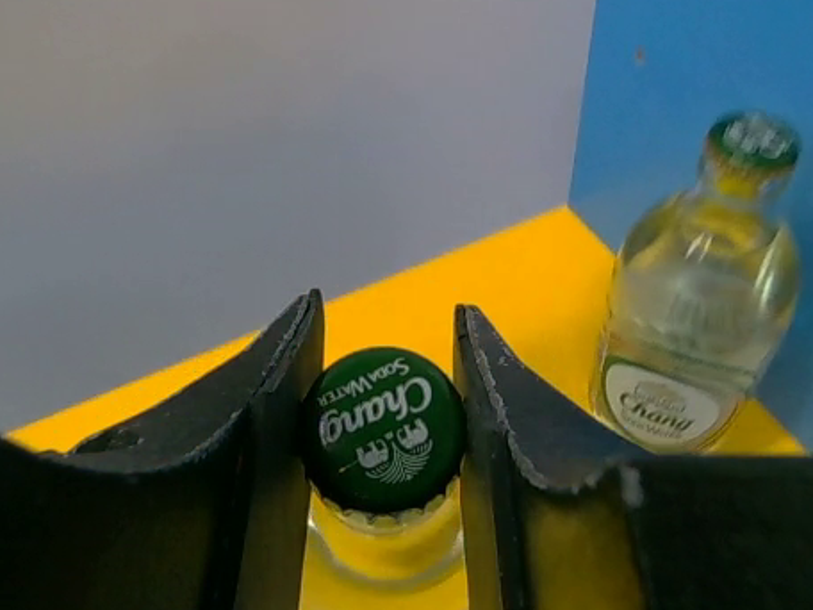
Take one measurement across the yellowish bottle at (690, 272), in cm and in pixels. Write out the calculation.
Real size ≈ 6.4 cm
Opposite edges: (627, 241), (789, 322)
Size in pixels = √((789 − 627)² + (322 − 241)²) = 181 px
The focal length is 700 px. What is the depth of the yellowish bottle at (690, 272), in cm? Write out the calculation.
Depth = focal length × real size / size in pixels = 700 × 6.4 / 181 = 24.8 cm
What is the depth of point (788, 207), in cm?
27.6
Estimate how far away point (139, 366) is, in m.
0.53
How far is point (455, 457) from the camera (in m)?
0.11
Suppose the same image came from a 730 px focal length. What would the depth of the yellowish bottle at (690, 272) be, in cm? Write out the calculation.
Depth = focal length × real size / size in pixels = 730 × 6.4 / 181 = 25.8 cm
